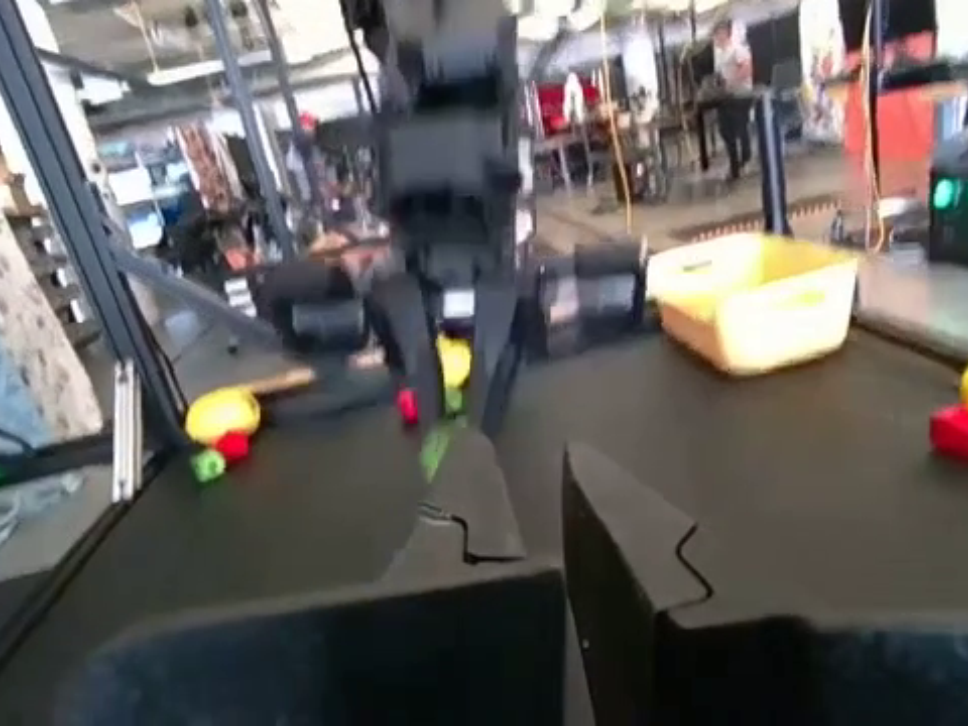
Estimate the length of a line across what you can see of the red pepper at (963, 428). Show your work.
Real size ≈ 3.4 cm
Endpoints: (963, 406), (963, 458)
Apparent size = 458 - 406 = 52 px
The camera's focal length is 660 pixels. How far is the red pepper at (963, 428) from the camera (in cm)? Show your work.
Depth = focal length · real size / apparent size = 660 · 3.4 / 52 = 43.2 cm
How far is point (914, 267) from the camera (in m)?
3.28
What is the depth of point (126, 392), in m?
0.69
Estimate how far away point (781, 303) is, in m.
0.56
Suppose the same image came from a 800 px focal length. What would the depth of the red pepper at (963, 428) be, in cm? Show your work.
Depth = focal length · real size / apparent size = 800 · 3.4 / 52 = 52.3 cm
